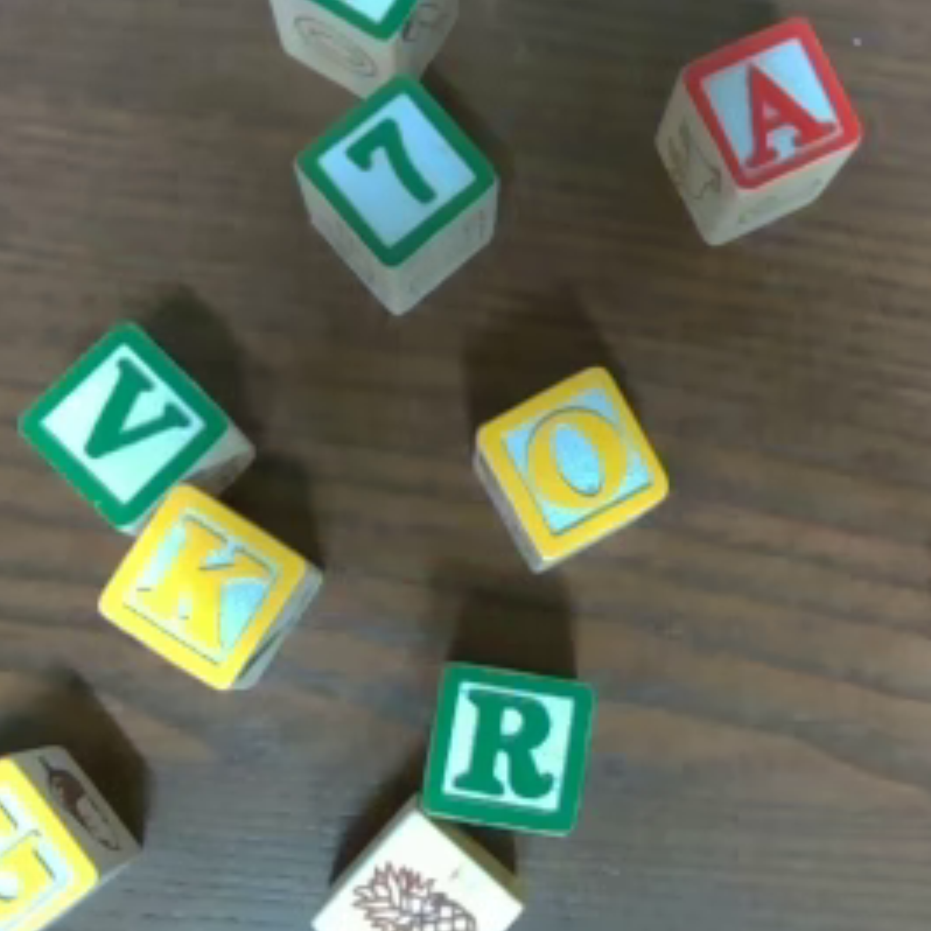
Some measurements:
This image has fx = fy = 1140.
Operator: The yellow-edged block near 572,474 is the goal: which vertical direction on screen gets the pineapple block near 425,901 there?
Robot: Up.
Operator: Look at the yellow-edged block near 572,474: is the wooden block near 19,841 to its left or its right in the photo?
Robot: Left.
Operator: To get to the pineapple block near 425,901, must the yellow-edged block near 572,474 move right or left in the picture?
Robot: Left.
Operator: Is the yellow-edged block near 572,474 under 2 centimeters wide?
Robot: No.
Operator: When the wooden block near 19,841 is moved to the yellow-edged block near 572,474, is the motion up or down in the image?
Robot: Up.
